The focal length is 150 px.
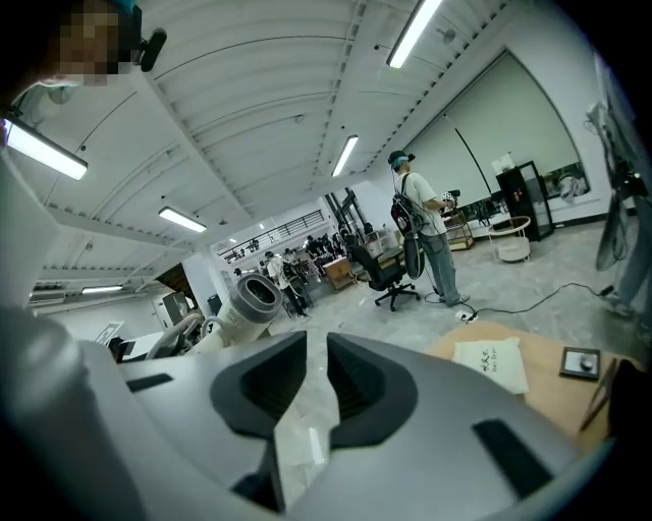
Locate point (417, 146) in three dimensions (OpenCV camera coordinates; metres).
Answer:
(2.196, -2.524, 2.606)

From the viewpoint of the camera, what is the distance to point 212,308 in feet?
11.940

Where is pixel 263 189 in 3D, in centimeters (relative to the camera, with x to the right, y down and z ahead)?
(-115.1, -147.2, 298.0)

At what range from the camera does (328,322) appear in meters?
2.475

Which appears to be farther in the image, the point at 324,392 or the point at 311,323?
the point at 311,323

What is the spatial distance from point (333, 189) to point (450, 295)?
384.4cm

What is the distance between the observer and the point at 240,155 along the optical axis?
181.7 cm

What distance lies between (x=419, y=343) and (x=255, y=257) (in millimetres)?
4159

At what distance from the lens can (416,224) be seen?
131.8cm

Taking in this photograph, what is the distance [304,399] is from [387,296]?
5.556 feet

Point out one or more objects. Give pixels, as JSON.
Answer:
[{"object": "bag", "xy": [488, 362]}]

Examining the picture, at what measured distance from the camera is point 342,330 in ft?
6.619

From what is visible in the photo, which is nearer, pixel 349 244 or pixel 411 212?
pixel 411 212

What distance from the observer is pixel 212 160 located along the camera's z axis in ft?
5.318

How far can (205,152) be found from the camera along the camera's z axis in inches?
56.31

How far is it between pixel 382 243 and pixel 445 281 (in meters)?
3.541

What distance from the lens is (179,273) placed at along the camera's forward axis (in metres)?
3.654

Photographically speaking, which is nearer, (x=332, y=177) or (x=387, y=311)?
(x=387, y=311)
